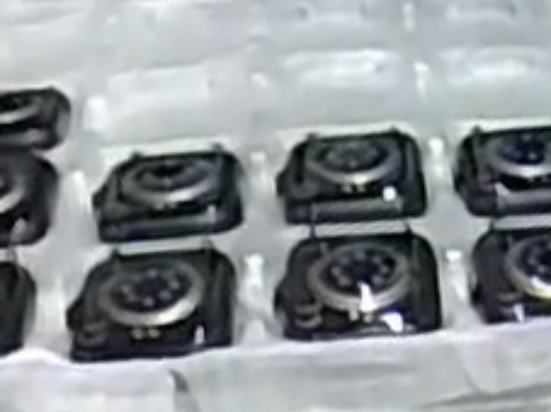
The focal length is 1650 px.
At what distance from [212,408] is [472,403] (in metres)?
0.06

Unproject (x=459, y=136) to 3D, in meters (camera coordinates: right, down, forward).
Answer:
(0.051, -0.019, 0.453)

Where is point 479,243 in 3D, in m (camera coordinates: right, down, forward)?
(0.051, 0.009, 0.411)

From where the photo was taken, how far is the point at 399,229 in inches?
16.33

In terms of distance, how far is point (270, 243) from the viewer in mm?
414

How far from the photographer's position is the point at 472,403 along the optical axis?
36.7 cm

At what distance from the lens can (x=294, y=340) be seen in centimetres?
37.2

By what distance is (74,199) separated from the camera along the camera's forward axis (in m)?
0.46

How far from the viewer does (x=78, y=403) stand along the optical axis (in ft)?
1.24

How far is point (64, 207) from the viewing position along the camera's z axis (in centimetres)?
45.8

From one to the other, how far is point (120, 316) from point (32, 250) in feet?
0.13

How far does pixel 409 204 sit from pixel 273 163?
47mm

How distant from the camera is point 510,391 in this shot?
36.6cm

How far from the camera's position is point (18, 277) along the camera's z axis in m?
0.42

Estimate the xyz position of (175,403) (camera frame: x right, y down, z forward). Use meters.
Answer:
(-0.022, 0.045, 0.377)

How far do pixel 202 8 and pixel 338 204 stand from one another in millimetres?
170
